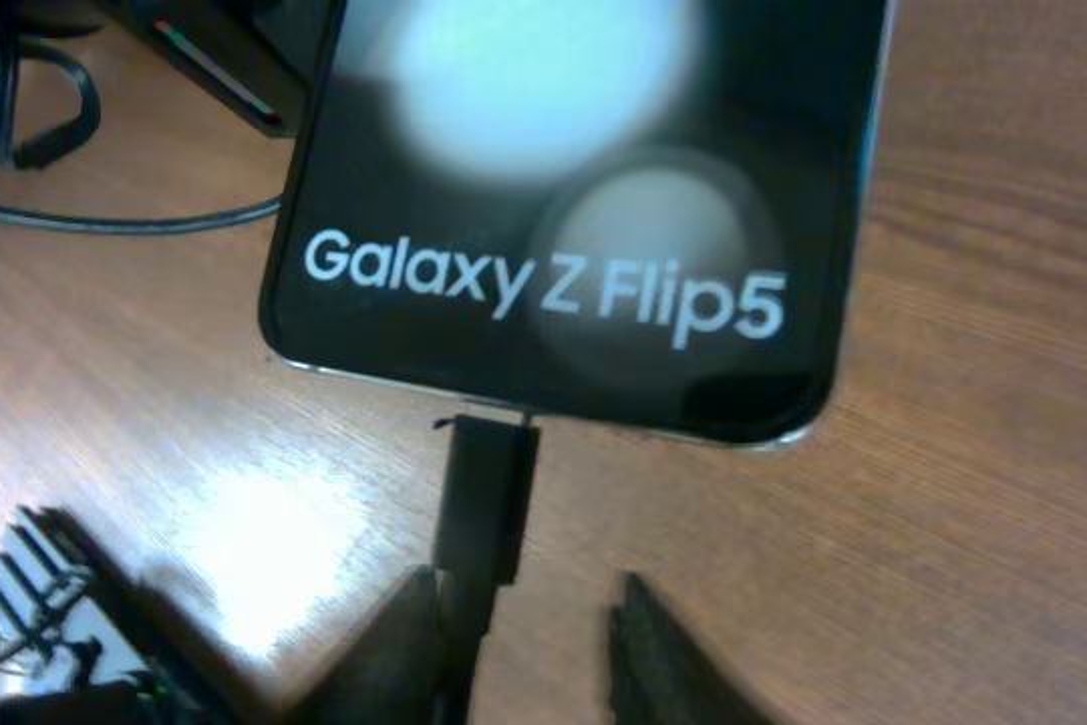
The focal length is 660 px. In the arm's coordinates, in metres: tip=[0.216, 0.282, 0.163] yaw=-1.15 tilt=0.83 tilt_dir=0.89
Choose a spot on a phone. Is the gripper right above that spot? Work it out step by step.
Phone: at (564, 242)
Where the gripper would land: (532, 600)
Offset right in the image ≈ 0.017 m
Offset up in the image ≈ 0.041 m
Image right, in the arm's axes = (cos(yaw), sin(yaw)) = (cos(-1.15), sin(-1.15)) = (0.408, -0.913)
Image up, in the arm's axes = (-sin(yaw), cos(yaw)) = (0.913, 0.408)
Move = offset right × image right + offset up × image up = 0.017 × (0.408, -0.913) + 0.041 × (0.913, 0.408) = (0.044, 0.001) m
Goal = tip + move = (0.216, 0.282) + (0.044, 0.001) = (0.260, 0.283) m
Distance to move = √(0.044² + 0.001²) = 0.044 m
Lined up (within 0.02 m)? 0.044 ≥ 0.02, so no
